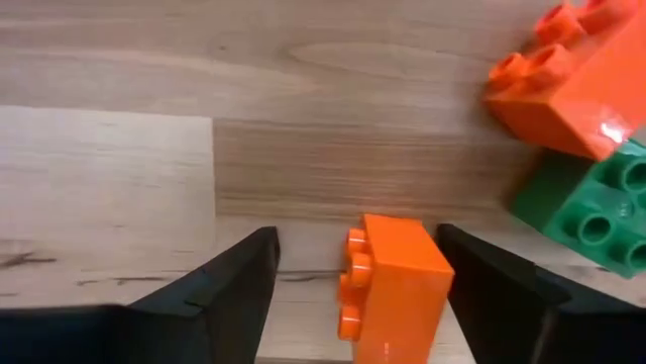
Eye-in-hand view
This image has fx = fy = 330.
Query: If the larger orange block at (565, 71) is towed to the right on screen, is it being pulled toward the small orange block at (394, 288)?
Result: no
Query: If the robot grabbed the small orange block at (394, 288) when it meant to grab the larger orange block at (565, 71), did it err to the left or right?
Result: left
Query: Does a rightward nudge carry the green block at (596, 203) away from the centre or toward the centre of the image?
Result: away from the centre
